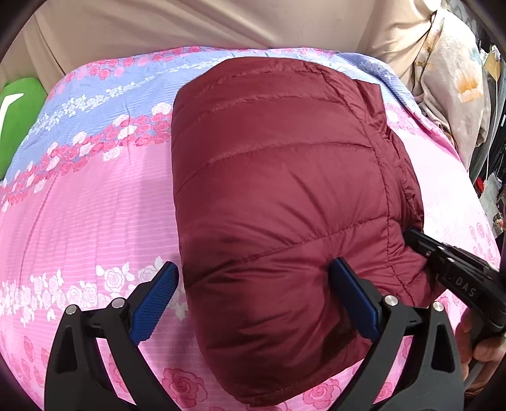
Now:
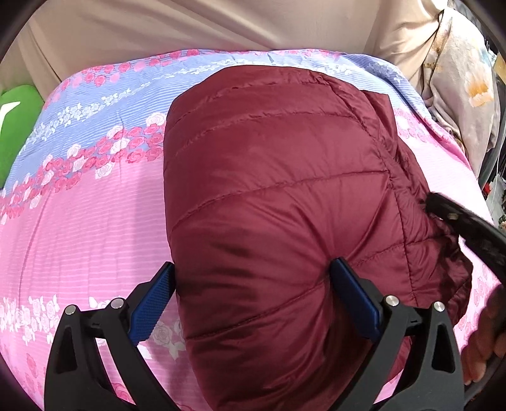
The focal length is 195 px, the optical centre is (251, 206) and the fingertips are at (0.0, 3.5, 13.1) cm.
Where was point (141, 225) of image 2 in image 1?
[151, 197]
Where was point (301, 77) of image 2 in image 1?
[295, 66]
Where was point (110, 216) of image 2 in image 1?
[120, 191]
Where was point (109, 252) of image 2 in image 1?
[119, 222]
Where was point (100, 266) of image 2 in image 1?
[109, 235]
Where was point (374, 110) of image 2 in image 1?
[363, 99]
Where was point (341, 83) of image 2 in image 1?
[333, 72]
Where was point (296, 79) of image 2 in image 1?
[289, 68]
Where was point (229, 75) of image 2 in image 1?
[228, 66]
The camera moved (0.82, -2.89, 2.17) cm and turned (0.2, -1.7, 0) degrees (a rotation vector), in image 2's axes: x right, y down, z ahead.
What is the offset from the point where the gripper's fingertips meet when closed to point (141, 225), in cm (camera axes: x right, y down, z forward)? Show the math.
In image 1: (151, 197)
Lens distortion: too large to triangulate
Estimated depth ≈ 17.7 cm
Right of the camera ≈ -11.4 cm
Down from the camera ≈ 2.0 cm
Offset = (right, down, depth) − fingertips = (-11.4, 2.0, 17.7) − (0.0, 3.5, 13.1) = (-11.4, -1.5, 4.6) cm
Would the fingertips close on that exact spot? no
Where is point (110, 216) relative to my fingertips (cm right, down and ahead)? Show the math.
In image 1: (120, 191)
Lens distortion: too large to triangulate
Estimated depth ≈ 18.1 cm
Right of the camera ≈ -16.3 cm
Down from the camera ≈ 1.2 cm
Offset = (right, down, depth) − fingertips = (-16.3, 1.2, 18.1) − (0.0, 3.5, 13.1) = (-16.3, -2.3, 5.0) cm
Would the fingertips close on that exact spot? no
